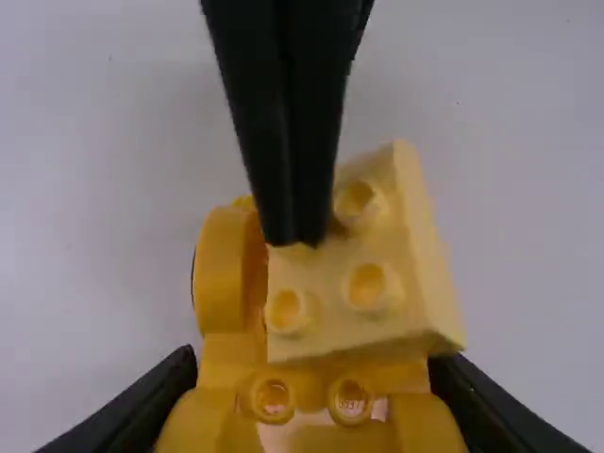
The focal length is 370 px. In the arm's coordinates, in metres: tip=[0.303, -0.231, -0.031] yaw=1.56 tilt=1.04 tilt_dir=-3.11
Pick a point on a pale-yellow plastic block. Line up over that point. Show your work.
Pale-yellow plastic block: at (340, 332)
Where the gripper would land: (312, 363)
Offset right in the picture ~ 0.008 m
Offset up in the picture ~ -0.003 m
Picture right, in the arm's axes = (cos(yaw), sin(yaw)) = (cos(1.56), sin(1.56)) = (0.011, 1.000)
Picture up, in the arm's axes = (-sin(yaw), cos(yaw)) = (-1.000, 0.011)
Move = offset right * picture right + offset up * picture up = 0.008 * (0.011, 1.000) + (-0.003) * (-1.000, 0.011) = (0.003, 0.008) m
Target = tip + move = (0.303, -0.231) + (0.003, 0.008) = (0.306, -0.223) m
Distance to move = sqrt(0.003**2 + 0.008**2) = 0.009 m
Already lined up (within 0.02 m)? 0.009 < 0.02, so yes
